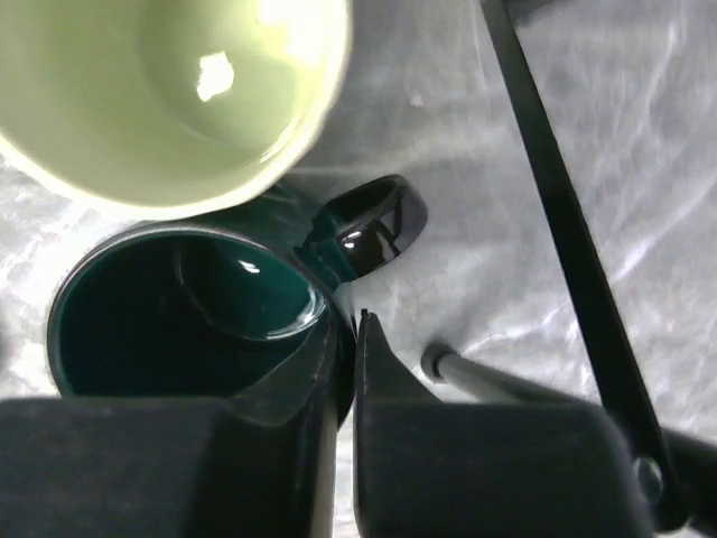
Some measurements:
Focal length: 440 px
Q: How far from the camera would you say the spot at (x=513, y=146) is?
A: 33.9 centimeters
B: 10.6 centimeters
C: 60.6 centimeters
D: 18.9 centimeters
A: D
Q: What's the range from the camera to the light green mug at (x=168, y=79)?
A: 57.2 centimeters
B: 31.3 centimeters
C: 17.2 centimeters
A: C
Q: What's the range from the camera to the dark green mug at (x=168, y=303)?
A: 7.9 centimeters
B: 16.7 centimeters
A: B
